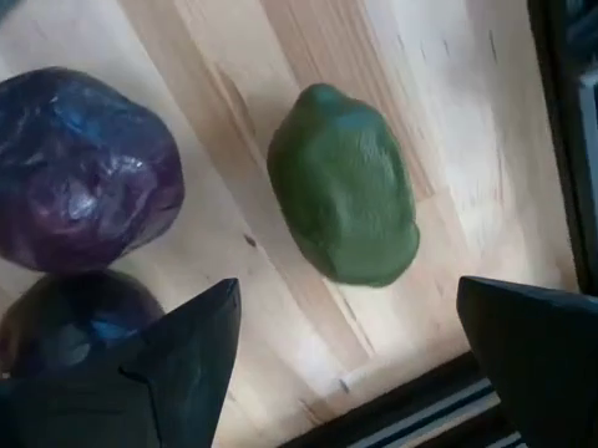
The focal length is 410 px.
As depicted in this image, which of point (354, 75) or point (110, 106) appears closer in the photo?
point (110, 106)

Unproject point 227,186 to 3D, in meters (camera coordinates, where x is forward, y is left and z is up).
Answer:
(0.171, 0.030, 0.016)

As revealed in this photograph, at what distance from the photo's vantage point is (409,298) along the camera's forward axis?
0.210m

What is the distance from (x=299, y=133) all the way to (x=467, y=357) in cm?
17.2

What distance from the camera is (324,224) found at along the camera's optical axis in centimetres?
14.3

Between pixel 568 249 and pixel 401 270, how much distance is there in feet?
0.409

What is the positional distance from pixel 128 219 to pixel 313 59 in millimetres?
92

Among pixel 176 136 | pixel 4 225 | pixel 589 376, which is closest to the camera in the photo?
pixel 589 376

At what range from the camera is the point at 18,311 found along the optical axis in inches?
5.66

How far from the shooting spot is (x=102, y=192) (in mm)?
114

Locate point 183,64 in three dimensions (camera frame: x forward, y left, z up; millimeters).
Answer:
(151, 43, 59)

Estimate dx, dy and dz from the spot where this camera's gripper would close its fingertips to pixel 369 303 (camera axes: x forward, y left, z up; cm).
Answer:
(9.8, -2.2, -2.2)

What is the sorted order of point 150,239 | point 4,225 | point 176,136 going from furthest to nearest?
point 176,136 > point 150,239 > point 4,225

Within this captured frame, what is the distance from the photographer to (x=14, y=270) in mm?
169

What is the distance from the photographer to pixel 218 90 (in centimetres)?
15.6

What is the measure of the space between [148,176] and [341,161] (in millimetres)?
62

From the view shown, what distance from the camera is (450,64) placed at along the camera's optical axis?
0.549 ft

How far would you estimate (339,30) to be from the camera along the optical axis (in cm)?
15.5

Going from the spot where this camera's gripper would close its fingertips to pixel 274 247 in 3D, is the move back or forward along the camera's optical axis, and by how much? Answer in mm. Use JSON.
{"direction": "forward", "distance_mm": 77}

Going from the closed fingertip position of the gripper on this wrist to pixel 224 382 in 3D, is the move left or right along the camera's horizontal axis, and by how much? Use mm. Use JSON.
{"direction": "left", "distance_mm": 31}

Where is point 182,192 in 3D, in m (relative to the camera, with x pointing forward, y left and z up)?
(0.138, 0.039, 0.011)

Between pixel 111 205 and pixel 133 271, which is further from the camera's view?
pixel 133 271

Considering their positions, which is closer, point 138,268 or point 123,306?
point 123,306

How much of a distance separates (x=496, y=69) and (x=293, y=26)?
0.295 ft

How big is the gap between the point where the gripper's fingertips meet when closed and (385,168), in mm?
52

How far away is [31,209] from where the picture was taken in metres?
0.109

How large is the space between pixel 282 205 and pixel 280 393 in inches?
4.70
